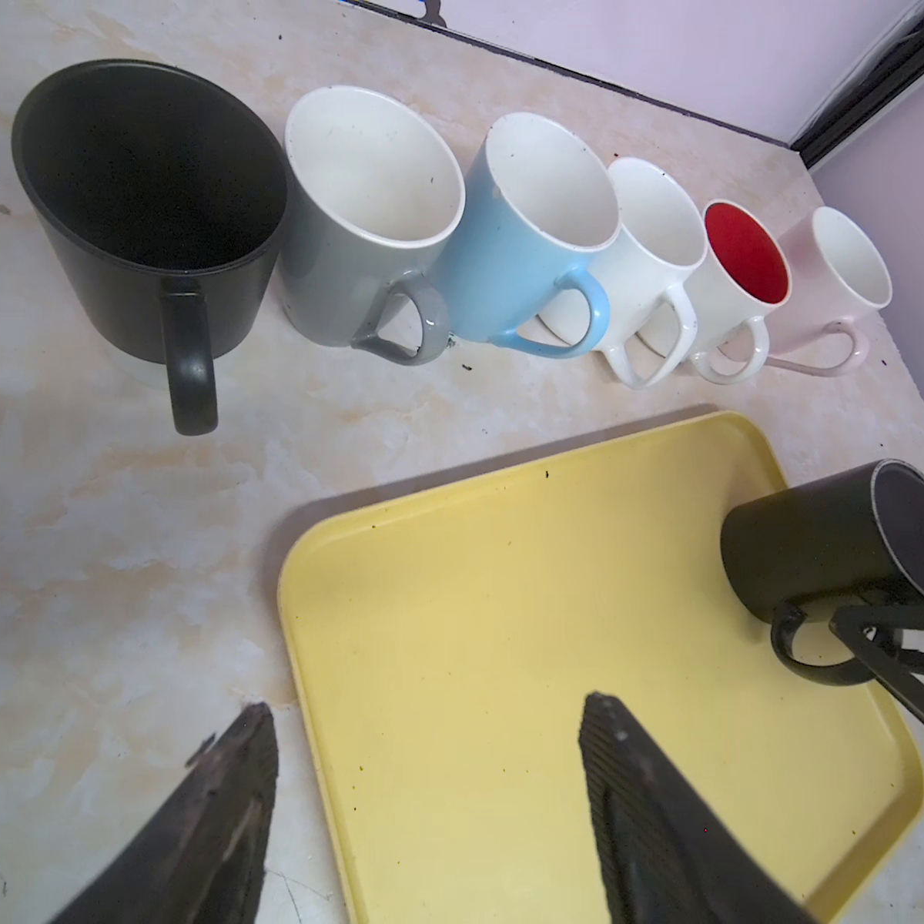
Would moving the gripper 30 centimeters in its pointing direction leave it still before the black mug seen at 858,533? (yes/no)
no

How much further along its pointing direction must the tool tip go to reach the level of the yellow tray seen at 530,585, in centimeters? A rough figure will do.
16 centimeters

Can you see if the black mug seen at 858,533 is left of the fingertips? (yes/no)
no

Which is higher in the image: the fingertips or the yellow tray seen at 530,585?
the yellow tray seen at 530,585

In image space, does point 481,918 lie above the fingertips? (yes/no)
no

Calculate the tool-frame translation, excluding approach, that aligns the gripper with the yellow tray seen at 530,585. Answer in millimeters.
59 millimeters to the right, 110 millimeters down

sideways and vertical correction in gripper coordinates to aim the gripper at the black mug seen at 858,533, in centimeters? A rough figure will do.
24 centimeters to the right, 8 centimeters down

